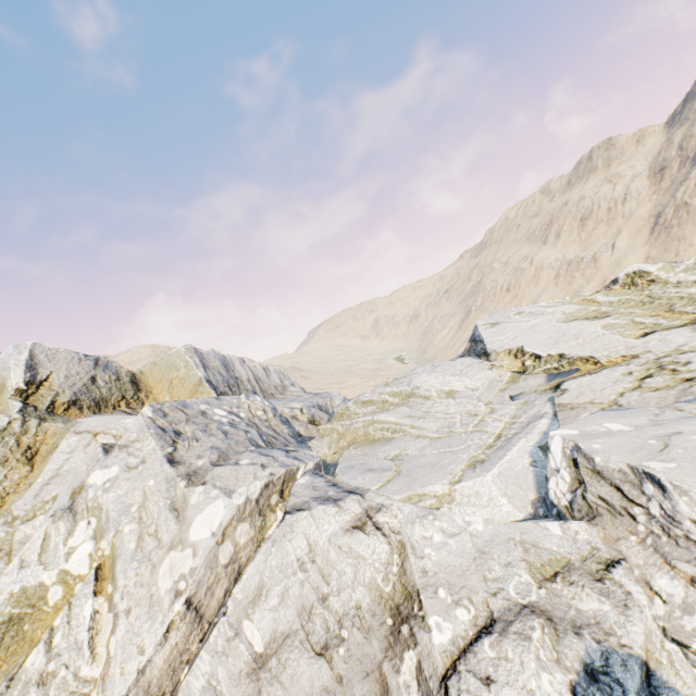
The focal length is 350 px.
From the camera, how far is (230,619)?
518 cm

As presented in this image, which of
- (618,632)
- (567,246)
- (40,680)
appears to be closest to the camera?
(618,632)

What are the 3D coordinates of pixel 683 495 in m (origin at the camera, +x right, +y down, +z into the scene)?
(3.97, 1.75, 4.12)

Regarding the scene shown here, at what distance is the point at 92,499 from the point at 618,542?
9.56 m

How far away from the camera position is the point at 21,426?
12.7 m

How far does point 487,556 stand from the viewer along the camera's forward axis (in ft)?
15.5

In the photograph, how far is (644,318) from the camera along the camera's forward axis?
10219 mm

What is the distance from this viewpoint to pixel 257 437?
1078 centimetres

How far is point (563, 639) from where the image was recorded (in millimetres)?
3826

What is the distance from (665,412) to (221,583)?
28.0 ft

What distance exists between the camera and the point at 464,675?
147 inches

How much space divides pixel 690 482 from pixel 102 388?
19.5 m

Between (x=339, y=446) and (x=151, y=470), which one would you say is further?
(x=339, y=446)

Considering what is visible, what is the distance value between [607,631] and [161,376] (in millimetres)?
19341

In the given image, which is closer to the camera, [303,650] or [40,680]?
[303,650]

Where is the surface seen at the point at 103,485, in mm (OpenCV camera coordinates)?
(-5295, 2983, 7547)

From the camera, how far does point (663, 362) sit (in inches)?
337

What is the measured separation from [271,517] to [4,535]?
9253 mm

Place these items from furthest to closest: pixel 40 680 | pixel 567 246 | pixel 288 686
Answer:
pixel 567 246 > pixel 40 680 > pixel 288 686

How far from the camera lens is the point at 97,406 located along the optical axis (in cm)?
1561

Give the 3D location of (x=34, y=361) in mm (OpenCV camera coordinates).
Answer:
(-12918, 560, 14328)

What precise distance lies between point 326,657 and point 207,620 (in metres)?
2.84

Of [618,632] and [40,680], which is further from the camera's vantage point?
[40,680]
